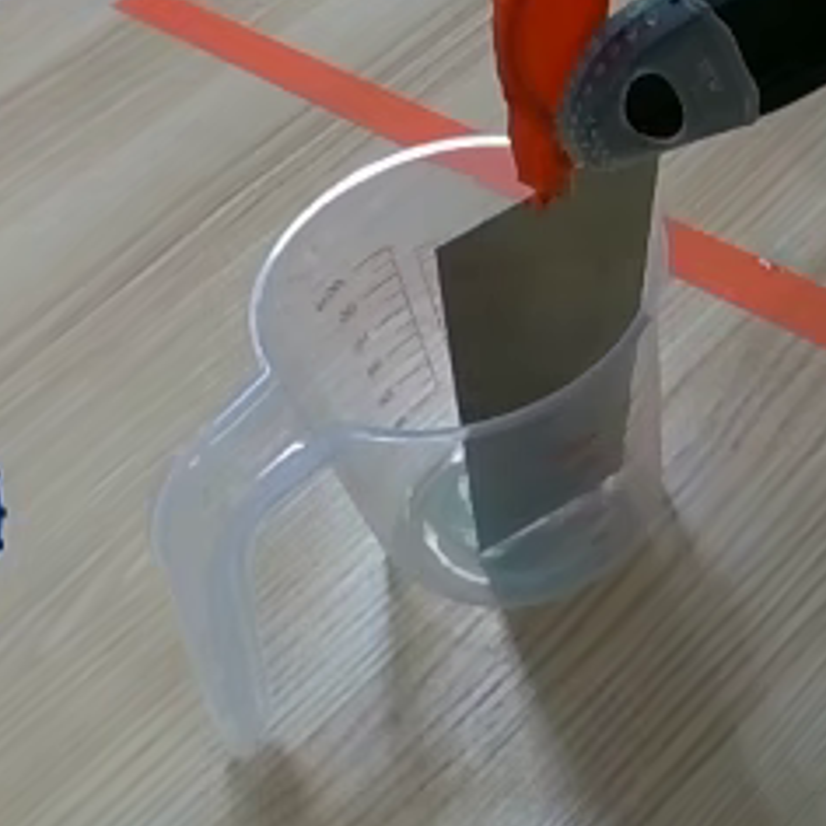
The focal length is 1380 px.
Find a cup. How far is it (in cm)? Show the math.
Position in the image: (358, 337)
Edge pixels: (309, 211), (501, 604)
Span in pixels = sqrt((501 - 309)**2 + (604 - 211)**2) = 437 px
Real span ~ 10.8 cm
Distance = focal length * real span / span in pixels = 1380 * 10.8 / 437 = 34.1 cm
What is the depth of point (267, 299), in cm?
31.1
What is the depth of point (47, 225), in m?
0.496
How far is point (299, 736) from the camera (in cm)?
33.9
